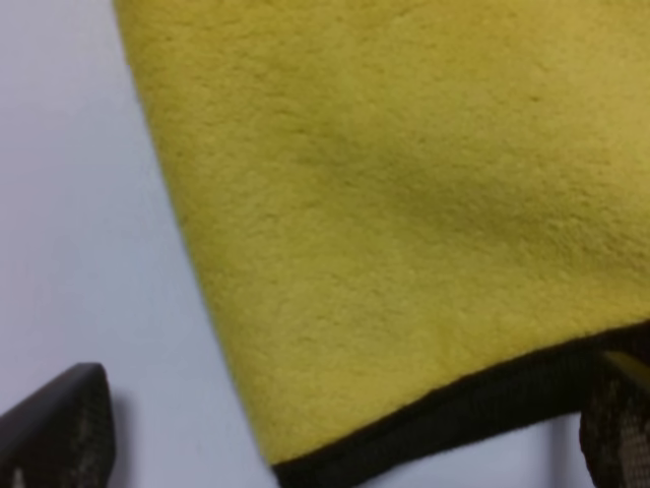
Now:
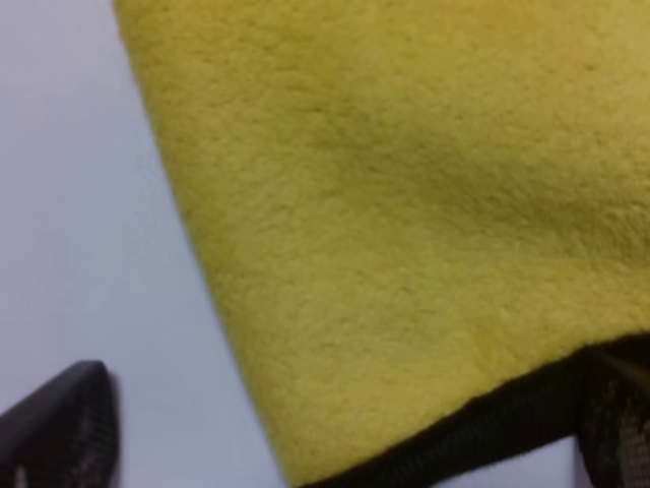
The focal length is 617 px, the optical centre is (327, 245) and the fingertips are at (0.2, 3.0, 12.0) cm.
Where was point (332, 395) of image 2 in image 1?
[307, 382]
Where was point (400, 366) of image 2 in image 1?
[369, 360]
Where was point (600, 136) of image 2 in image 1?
[542, 159]
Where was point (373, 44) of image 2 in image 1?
[349, 75]
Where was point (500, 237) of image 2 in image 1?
[458, 247]
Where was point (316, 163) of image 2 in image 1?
[299, 177]
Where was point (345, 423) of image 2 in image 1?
[318, 407]
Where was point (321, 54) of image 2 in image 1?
[305, 83]
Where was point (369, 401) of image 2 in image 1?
[340, 389]
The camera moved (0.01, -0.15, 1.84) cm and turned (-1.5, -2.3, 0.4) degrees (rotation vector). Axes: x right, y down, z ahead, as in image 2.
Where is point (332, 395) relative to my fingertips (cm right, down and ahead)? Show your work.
Match in image 1: (307, 382)
Lens distortion: small
With the camera's turn undone = (307, 382) rotated by (1.5, 2.3, -0.4) degrees = (333, 365)
Parallax in y = 365 - 395 = -30 px
Pixels from centre = 365 - 245 = 120 px
Depth = (focal length × move down - pixels from centre × move ahead) / parallax = (617 × (-0.15) - 120 × 1.84) / (-30) = (-92.55 - 220.8) / (-30) = -313.35 / (-30) = 10.4 cm
Right of the camera = (x - centre x) × depth / focal length = (332 - 327) × 10.4 / 617 = 0.1 cm
Down from the camera = (y - centre y) × depth / focal length = (395 - 245) × 10.4 / 617 = 2.5 cm
From the fingertips = (right, down, depth) - fingertips = (0.1, 2.5, 10.4) - (0.2, 3.0, 12.0) = (-0.1, -0.5, -1.6) cm
Between the fingers? yes
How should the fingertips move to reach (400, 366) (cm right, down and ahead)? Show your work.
Match in image 1: (369, 360)
Lens distortion: small
With the camera's turn undone = (369, 360) rotated by (1.5, 2.3, -0.4) degrees = (394, 343)
Parallax in y = 343 - 366 = -23 px
Pixels from centre = 343 - 245 = 98 px
Depth = (focal length × move down - pixels from centre × move ahead) / parallax = (617 × (-0.15) - 98 × 1.84) / (-23) = (-92.55 - 180.32) / (-23) = -272.87 / (-23) = 11.9 cm
Right of the camera = (x - centre x) × depth / focal length = (400 - 327) × 11.9 / 617 = 1.4 cm
Down from the camera = (y - centre y) × depth / focal length = (366 - 245) × 11.9 / 617 = 2.3 cm
From the fingertips = (right, down, depth) - fingertips = (1.4, 2.3, 11.9) - (0.2, 3.0, 12.0) = (1.2, -0.7, -0.1) cm
Between the fingers? yes
